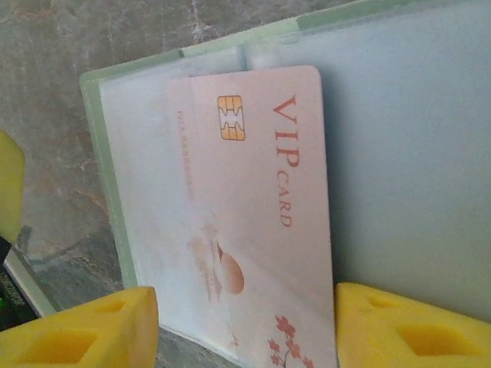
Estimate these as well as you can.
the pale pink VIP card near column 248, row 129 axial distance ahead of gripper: 2.1 cm
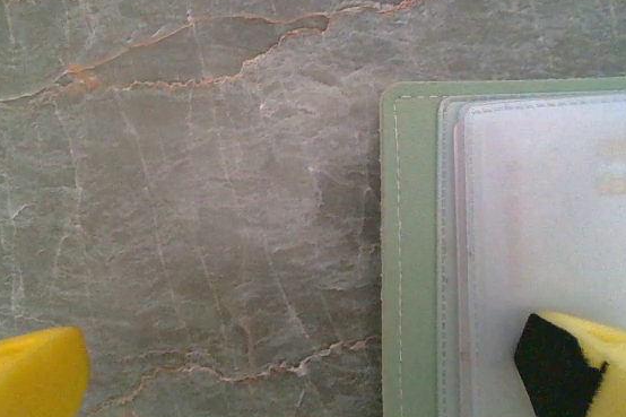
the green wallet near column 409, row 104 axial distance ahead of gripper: 3.5 cm
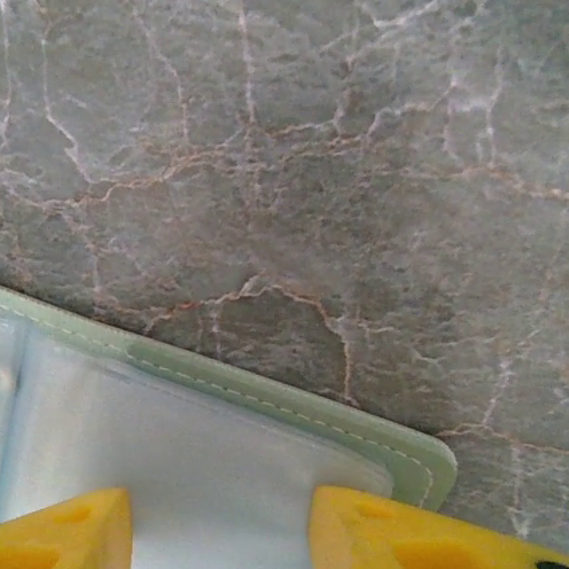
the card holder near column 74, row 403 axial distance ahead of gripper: 0.8 cm
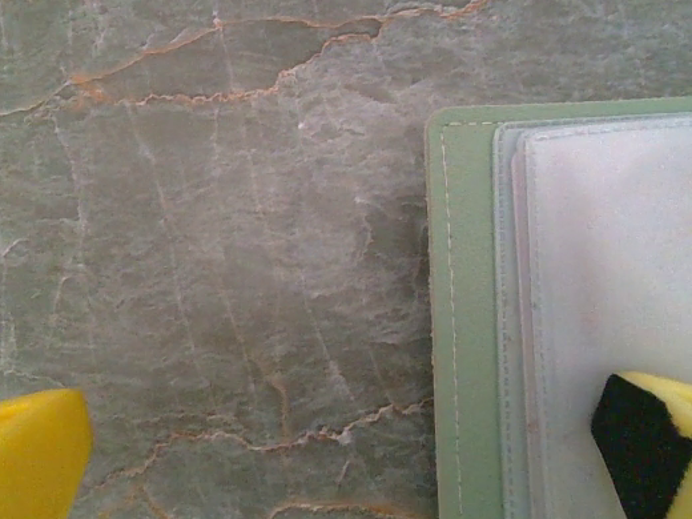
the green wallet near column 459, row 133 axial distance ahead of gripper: 3.4 cm
